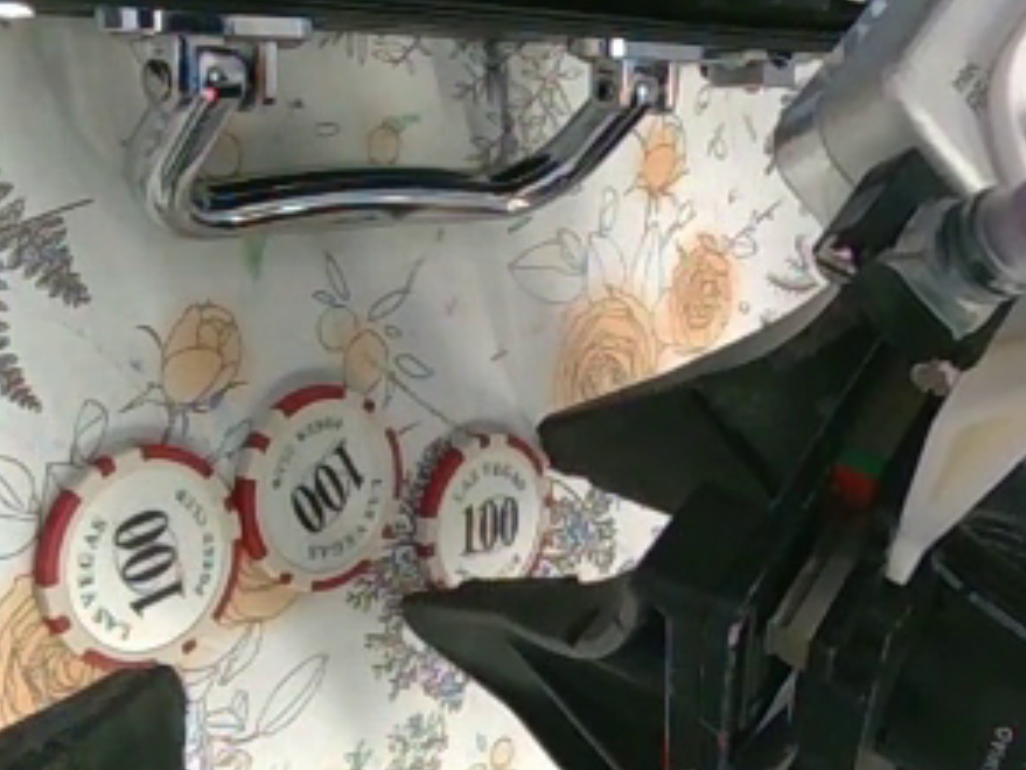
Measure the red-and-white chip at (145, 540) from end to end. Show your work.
Physical size ≈ 3.8 cm
Opposite edges: (64, 638), (208, 466)
Apparent size = √((208 - 64)² + (638 - 466)²) = 224 px
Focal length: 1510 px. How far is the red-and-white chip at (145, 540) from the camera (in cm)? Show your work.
Distance from the camera = focal length · physical size / apparent size = 1510 · 3.8 / 224 = 25.6 cm
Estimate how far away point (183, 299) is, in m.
0.262
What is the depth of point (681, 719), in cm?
24.9
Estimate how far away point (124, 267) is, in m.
0.251
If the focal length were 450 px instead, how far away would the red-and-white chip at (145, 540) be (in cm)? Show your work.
Distance from the camera = focal length · physical size / apparent size = 450 · 3.8 / 224 = 7.6 cm
